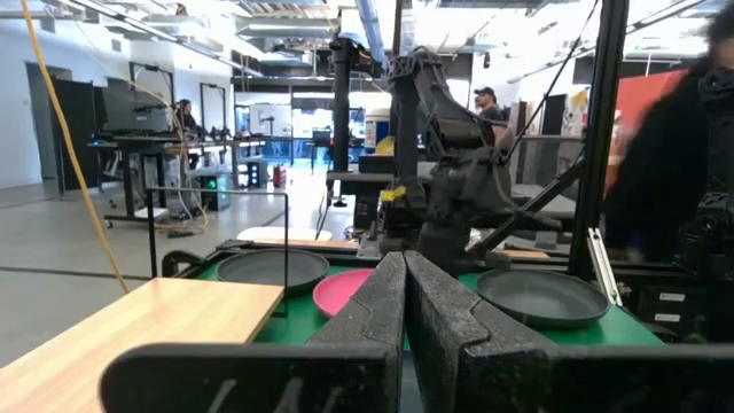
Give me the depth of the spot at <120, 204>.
4.26 m
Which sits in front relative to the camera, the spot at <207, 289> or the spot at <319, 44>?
the spot at <207, 289>
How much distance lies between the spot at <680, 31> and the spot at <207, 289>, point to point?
5.69 m
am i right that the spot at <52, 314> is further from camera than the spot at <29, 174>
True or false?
false
